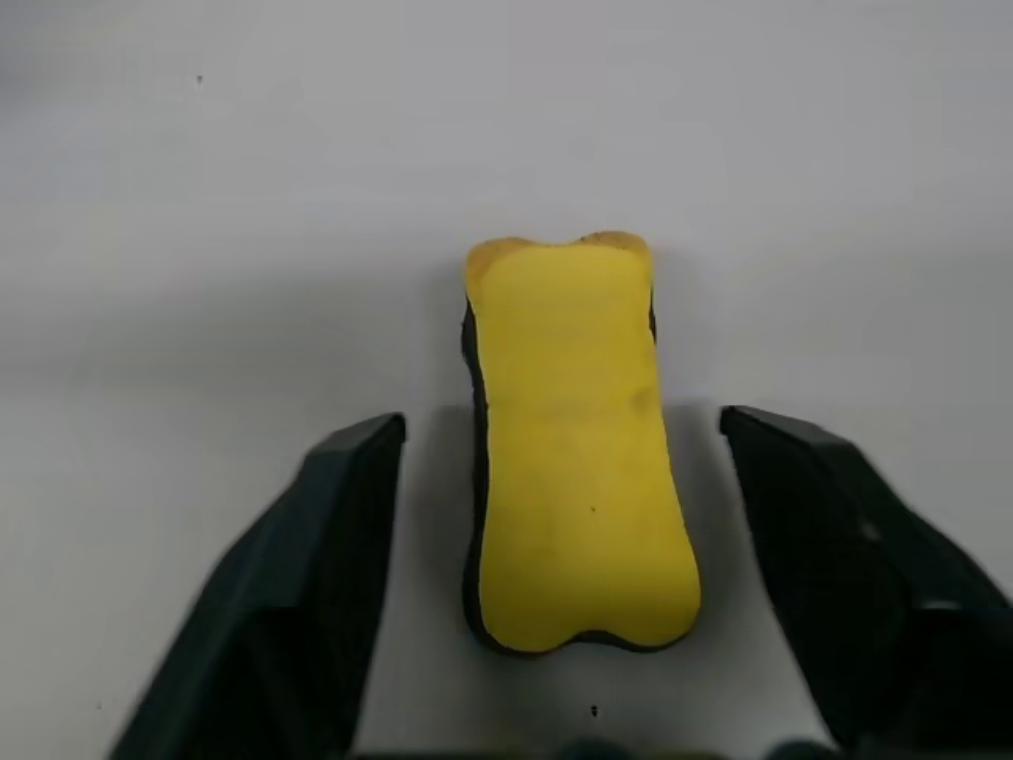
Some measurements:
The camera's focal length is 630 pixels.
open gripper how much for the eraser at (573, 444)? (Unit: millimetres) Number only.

31

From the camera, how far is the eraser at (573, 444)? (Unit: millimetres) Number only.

99

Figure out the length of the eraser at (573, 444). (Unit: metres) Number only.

0.067

